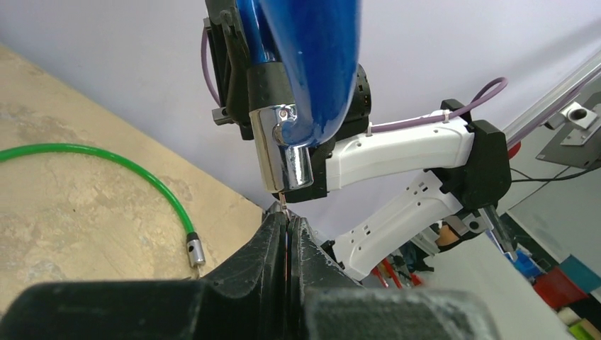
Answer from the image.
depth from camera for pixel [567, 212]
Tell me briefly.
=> Close to 2.388 meters.
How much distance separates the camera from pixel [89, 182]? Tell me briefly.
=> 0.449 meters from the camera.
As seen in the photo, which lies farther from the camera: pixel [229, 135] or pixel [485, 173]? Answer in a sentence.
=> Pixel [229, 135] is more distant.
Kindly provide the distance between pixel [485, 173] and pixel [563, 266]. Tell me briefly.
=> 2.567 meters
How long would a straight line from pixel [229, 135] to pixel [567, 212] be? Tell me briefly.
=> approx 2.845 meters
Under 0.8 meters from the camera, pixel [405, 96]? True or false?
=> true
